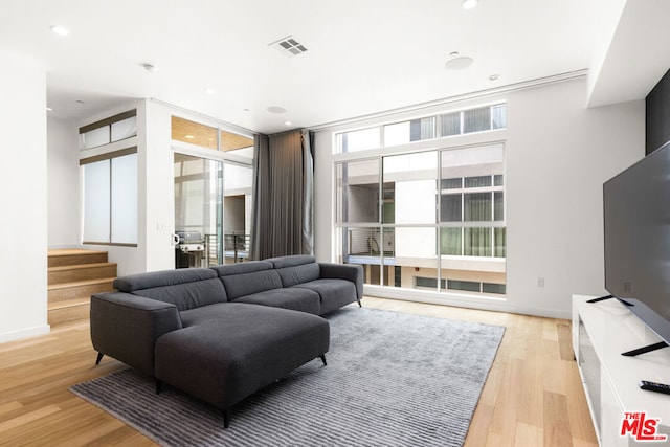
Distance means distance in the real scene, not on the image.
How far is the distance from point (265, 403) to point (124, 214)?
3.92 meters

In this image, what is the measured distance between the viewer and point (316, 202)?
18.9ft

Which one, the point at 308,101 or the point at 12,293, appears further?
the point at 308,101

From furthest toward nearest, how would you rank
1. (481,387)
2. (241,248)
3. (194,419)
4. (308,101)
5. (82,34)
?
(241,248) > (308,101) > (82,34) > (481,387) > (194,419)

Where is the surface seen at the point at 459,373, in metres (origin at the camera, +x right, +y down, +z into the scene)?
(0.89, 1.07, 2.41)

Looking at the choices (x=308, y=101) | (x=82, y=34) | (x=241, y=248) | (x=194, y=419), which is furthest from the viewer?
(x=241, y=248)

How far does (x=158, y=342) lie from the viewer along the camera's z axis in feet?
6.61

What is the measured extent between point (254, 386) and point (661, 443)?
1.68 metres

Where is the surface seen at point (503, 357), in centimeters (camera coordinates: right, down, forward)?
(136, 109, 273)

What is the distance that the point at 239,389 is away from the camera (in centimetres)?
176

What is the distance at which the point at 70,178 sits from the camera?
521cm

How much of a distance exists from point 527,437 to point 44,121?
15.6 feet

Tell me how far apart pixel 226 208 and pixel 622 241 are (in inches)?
199

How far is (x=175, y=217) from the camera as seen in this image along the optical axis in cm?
474

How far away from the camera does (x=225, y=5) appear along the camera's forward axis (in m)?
2.53

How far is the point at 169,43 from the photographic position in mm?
3031

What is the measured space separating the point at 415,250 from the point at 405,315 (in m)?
1.42

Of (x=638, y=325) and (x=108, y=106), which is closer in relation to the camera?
(x=638, y=325)

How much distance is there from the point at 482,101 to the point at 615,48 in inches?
74.0

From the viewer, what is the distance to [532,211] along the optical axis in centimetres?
397

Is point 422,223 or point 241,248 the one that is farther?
point 241,248

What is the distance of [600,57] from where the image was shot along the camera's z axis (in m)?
2.80

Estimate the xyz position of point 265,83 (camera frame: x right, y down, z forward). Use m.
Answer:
(-0.81, -1.63, 3.92)
